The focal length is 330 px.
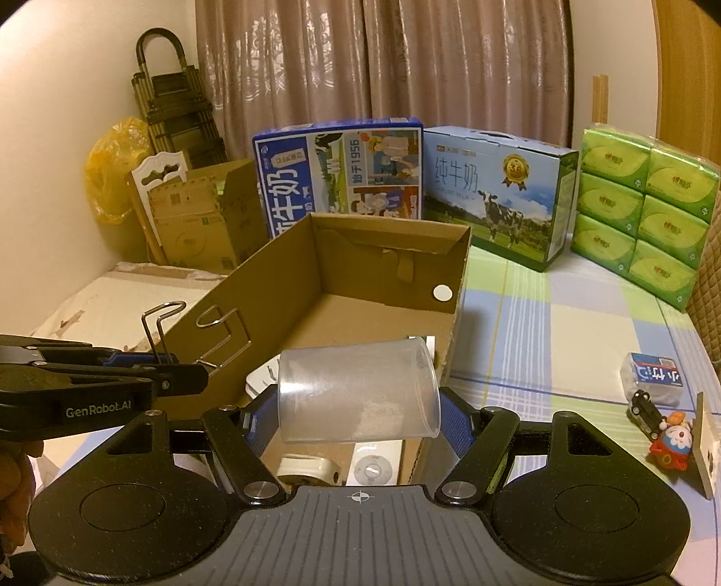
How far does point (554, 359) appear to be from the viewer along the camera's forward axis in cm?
35.8

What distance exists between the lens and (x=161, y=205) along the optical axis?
3.702 ft

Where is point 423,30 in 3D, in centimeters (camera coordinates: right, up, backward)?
(27.1, 120.3, -104.9)

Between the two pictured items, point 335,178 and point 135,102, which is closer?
point 335,178

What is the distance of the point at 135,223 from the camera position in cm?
128.3

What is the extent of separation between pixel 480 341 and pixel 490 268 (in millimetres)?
183

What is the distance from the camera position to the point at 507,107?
1.106 m

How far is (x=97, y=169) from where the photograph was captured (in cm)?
101.3

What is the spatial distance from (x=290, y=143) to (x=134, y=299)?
983 millimetres

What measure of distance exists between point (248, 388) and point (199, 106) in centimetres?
191.1

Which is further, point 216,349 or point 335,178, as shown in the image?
point 335,178

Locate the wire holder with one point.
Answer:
[198,325]

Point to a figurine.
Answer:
(672, 444)

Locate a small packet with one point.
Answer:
[654,374]

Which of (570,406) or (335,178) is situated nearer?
(570,406)

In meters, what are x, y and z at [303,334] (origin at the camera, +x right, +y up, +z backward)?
(-0.073, -0.029, -0.430)

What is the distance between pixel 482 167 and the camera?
497mm

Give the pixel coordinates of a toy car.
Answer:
(645, 410)

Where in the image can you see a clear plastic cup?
(356, 392)

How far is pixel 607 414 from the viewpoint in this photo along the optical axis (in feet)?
0.926

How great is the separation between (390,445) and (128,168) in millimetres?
1474

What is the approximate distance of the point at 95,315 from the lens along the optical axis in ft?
3.351
